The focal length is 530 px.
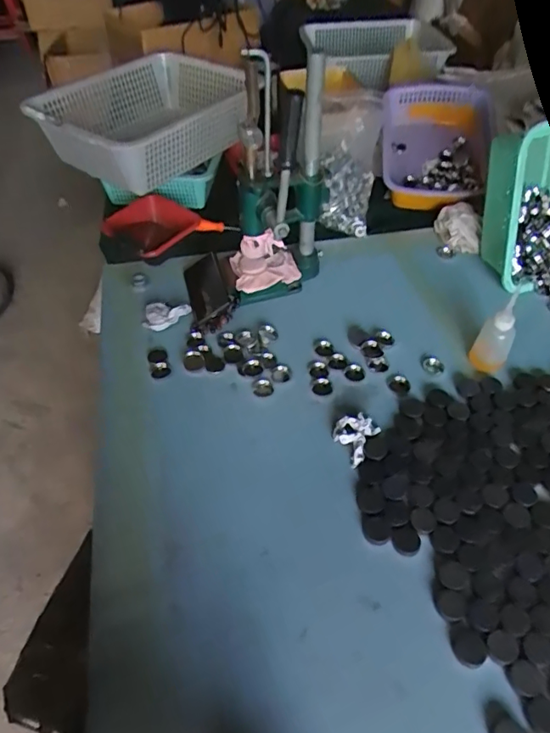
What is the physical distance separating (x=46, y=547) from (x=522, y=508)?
1.167 metres

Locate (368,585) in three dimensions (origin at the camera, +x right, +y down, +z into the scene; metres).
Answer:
(0.111, 0.261, 0.624)

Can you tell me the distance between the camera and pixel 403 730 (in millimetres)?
534

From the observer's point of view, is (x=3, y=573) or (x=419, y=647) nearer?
(x=419, y=647)

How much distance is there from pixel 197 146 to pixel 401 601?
0.886m

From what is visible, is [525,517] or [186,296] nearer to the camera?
[525,517]

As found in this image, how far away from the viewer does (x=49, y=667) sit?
2.345 ft

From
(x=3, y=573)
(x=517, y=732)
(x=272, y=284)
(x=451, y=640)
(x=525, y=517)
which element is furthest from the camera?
(x=3, y=573)

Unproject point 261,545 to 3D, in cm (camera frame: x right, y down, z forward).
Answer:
(-1.6, 22.1, 65.0)

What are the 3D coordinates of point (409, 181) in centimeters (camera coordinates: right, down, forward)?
(30.0, -41.3, 117.1)

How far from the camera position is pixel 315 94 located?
766 millimetres

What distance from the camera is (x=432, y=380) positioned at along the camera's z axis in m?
0.829

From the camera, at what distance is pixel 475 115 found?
1.218m

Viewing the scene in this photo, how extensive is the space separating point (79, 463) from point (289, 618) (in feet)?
3.555

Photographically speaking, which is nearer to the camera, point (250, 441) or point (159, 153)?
point (250, 441)

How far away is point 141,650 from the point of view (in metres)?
0.573

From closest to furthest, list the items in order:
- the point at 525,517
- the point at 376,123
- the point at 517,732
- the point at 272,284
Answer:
the point at 517,732 → the point at 525,517 → the point at 272,284 → the point at 376,123

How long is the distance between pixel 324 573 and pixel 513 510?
263 millimetres

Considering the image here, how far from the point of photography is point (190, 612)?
600mm

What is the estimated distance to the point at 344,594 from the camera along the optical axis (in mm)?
617

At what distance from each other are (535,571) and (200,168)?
921 millimetres

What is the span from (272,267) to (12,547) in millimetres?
1006

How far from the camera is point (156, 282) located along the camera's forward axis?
40.12 inches
